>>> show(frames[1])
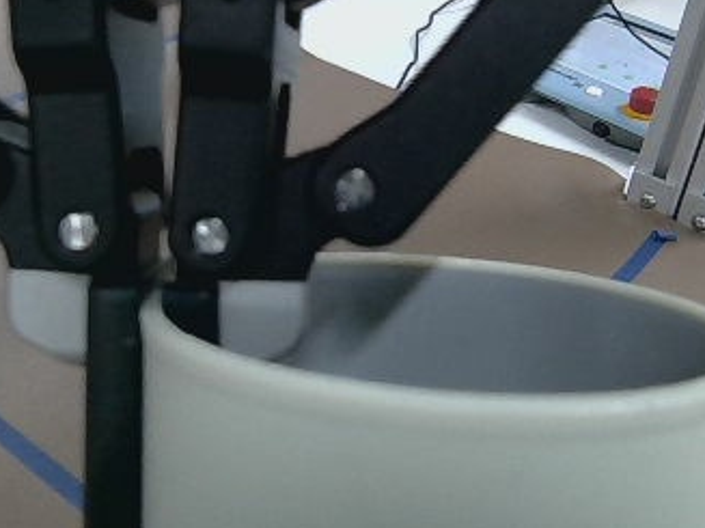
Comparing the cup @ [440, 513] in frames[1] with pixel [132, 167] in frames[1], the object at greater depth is pixel [132, 167] in frames[1].
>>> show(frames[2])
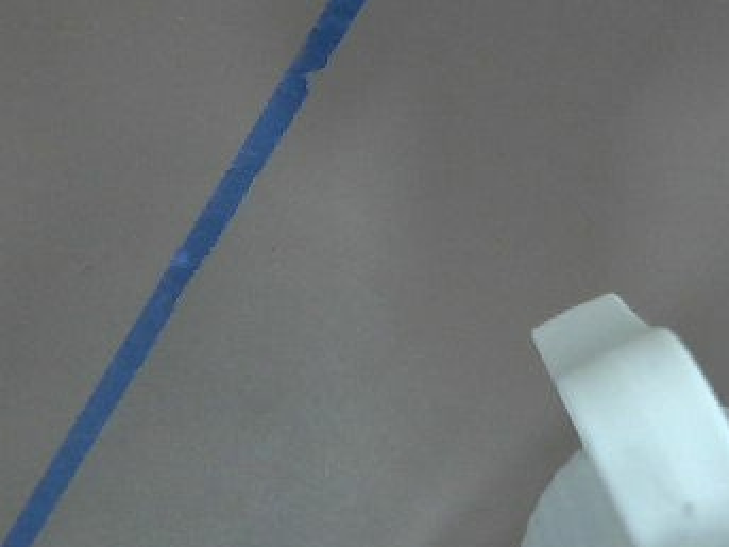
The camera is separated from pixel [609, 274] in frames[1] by 0.566 meters.
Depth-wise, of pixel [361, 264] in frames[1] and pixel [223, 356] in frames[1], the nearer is pixel [223, 356] in frames[1].
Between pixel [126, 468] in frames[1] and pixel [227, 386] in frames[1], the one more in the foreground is pixel [227, 386] in frames[1].
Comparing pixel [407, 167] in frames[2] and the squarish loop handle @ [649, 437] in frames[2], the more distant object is pixel [407, 167] in frames[2].
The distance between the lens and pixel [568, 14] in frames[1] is 0.126 meters.
